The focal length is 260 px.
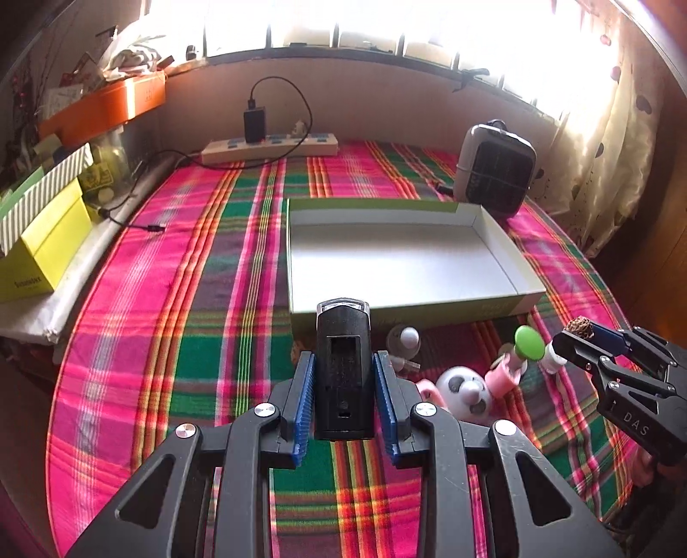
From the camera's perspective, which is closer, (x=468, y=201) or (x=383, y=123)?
(x=468, y=201)

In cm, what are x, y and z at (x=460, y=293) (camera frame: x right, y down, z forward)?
(11.2, 0.2, 23.7)

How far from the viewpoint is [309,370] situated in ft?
0.340

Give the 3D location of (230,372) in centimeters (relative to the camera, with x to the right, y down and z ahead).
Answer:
(-8.0, 5.7, 17.0)

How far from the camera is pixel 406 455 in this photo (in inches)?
2.47

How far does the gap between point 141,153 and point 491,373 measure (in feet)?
2.099

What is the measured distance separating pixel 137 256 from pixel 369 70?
0.540 metres

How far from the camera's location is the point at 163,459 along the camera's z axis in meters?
0.049

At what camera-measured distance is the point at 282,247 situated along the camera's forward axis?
0.844 feet

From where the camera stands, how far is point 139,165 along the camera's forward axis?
362 millimetres

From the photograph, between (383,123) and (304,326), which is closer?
(304,326)

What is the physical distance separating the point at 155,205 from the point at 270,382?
12.77 inches

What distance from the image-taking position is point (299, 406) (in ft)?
0.261

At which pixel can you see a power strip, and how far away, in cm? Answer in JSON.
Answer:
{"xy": [271, 148], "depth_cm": 40.9}

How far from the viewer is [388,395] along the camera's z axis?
0.280ft

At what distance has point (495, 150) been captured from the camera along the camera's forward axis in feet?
0.912

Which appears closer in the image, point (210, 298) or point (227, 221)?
point (210, 298)

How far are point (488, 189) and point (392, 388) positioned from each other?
34.9 cm
